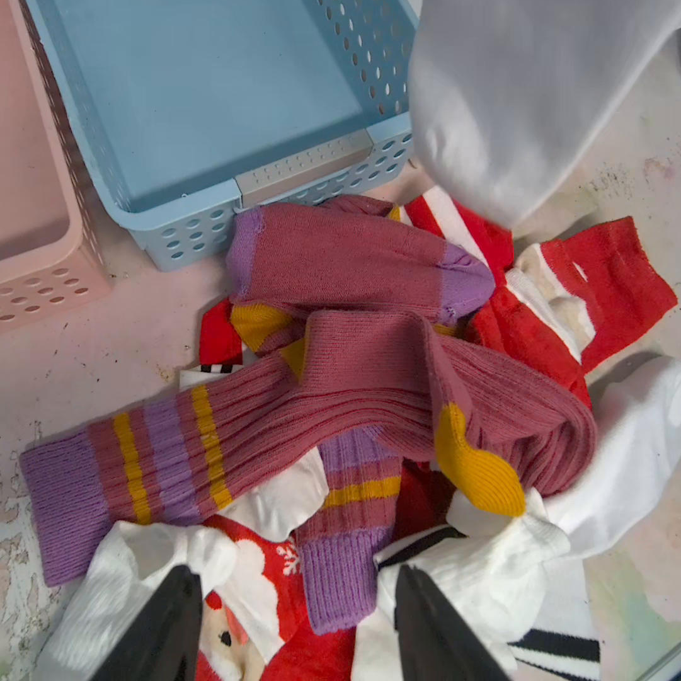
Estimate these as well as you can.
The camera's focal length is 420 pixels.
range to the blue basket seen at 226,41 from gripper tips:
36.4 cm
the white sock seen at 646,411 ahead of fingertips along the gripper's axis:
15.7 cm
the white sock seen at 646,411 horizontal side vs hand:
right
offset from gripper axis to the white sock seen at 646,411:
22.3 cm right, then 7.9 cm down
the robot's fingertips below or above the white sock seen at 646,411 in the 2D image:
below
